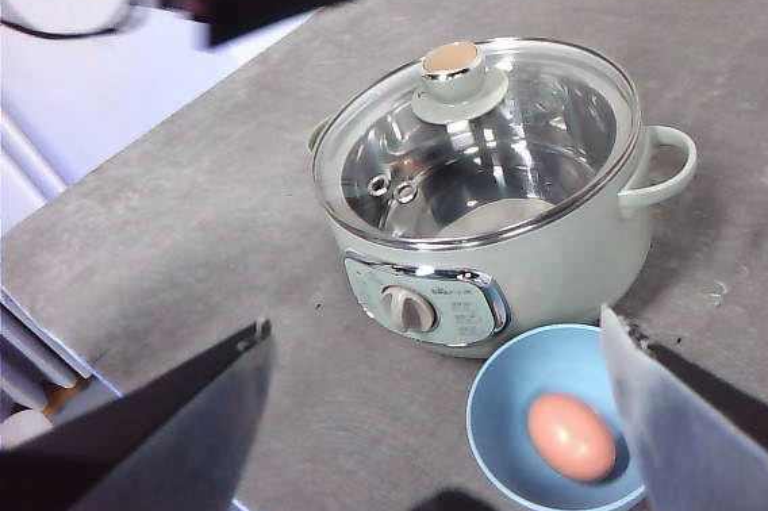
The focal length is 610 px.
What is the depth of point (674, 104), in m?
0.621
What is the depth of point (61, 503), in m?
0.066
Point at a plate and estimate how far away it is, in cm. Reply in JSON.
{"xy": [487, 395], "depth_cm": 38.4}
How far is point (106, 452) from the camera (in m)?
0.077
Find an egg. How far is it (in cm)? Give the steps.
Position in the image: (571, 435)
Edge pixels: (551, 467), (590, 409)
Apparent span = √((590 - 551)² + (467 - 409)²) = 70 px
True span ≈ 4.1 cm
Depth = focal length × true span / apparent span = 610 × 4.1 / 70 = 35.7 cm
